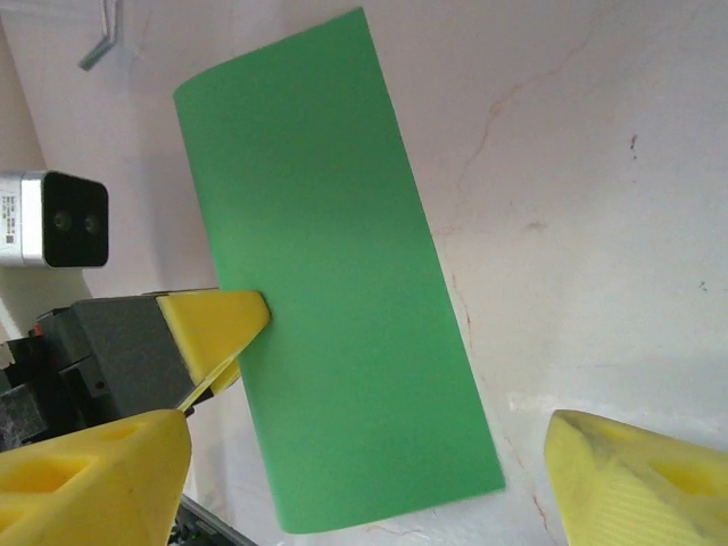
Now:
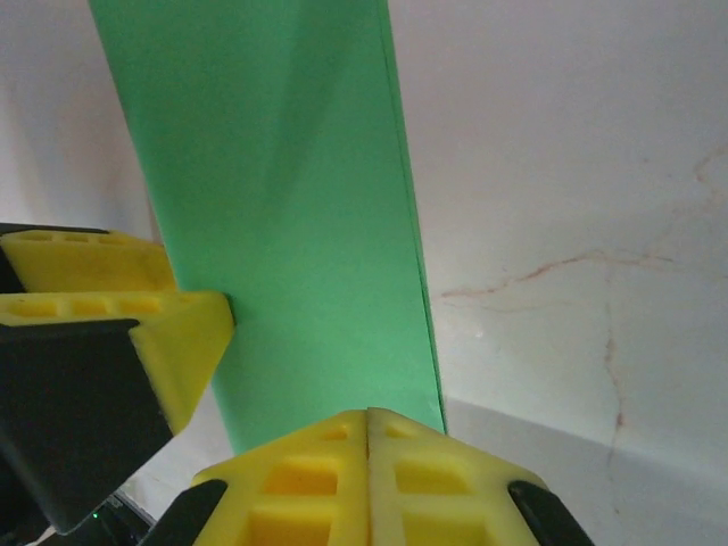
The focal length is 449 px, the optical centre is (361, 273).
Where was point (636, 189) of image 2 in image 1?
[441, 198]
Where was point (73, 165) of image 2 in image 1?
[192, 246]
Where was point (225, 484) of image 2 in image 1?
on the gripper
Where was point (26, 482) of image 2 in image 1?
moved
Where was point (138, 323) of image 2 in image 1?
moved
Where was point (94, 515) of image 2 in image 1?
[194, 540]
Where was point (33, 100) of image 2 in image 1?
[171, 211]
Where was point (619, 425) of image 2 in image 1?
[469, 323]
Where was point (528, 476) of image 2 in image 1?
on the gripper
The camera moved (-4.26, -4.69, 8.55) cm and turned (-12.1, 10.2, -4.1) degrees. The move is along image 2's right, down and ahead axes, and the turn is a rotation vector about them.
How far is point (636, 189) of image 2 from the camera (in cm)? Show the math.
In image 1: (441, 198)
Lens distortion: small
With the camera's turn undone = (441, 198) rotated by (12.1, -10.2, 4.1) degrees = (371, 101)
Parallax in x = 371 - 636 = -265 px
Pixels from centre = 371 - 361 = 10 px
Depth = (focal length * move right - pixels from centre * move ahead) / parallax = (449 * (-4.26) - 10 * 8.55) / (-265) = (-1912.74 - 85.5) / (-265) = -1998.24 / (-265) = 7.5 cm
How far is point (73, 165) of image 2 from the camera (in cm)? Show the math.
In image 1: (192, 246)
Lens distortion: small
With the camera's turn undone = (192, 246) rotated by (12.1, -10.2, 4.1) degrees = (90, 124)
Parallax in y = 124 - 165 = -41 px
Pixels from centre = 124 - 273 = -149 px
Depth = (focal length * move down - pixels from centre * move ahead) / parallax = (449 * (-4.69) - (-149) * 8.55) / (-41) = (-2105.81 - (-1273.95)) / (-41) = -831.86 / (-41) = 20.3 cm
